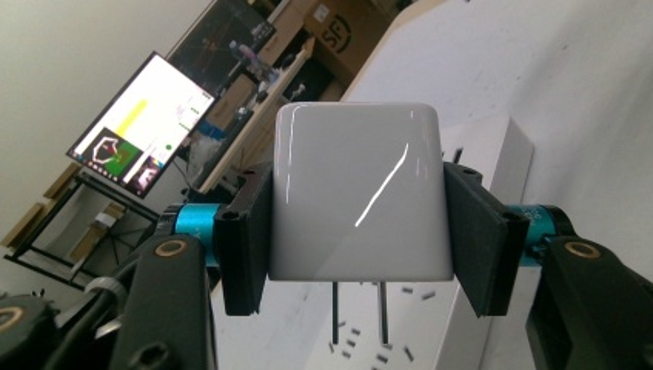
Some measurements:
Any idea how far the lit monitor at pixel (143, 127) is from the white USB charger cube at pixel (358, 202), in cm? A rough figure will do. Approximately 172 cm.
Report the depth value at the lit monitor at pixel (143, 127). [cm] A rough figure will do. Approximately 155 cm.
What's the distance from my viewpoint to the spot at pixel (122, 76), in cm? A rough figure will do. Approximately 233 cm.
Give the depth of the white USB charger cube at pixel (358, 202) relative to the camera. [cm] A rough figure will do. Approximately 8 cm.
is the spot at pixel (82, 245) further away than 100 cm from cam Yep.
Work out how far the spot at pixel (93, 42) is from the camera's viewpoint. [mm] Approximately 2243 mm.
